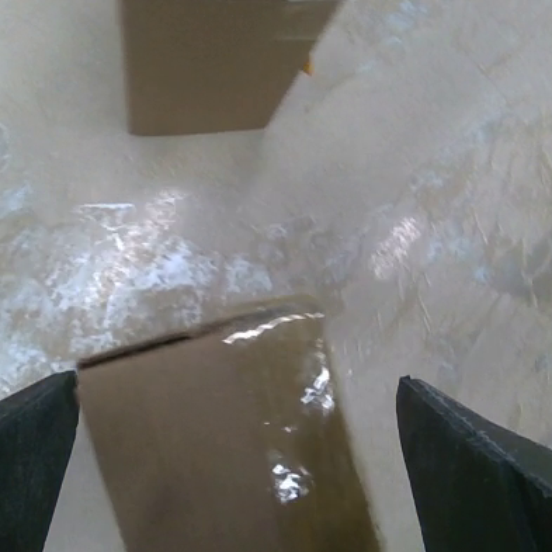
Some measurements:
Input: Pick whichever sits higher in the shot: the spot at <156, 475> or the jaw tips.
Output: The jaw tips.
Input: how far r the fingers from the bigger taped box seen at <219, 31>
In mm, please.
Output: About 103 mm.
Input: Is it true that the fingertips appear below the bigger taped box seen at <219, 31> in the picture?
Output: Yes.
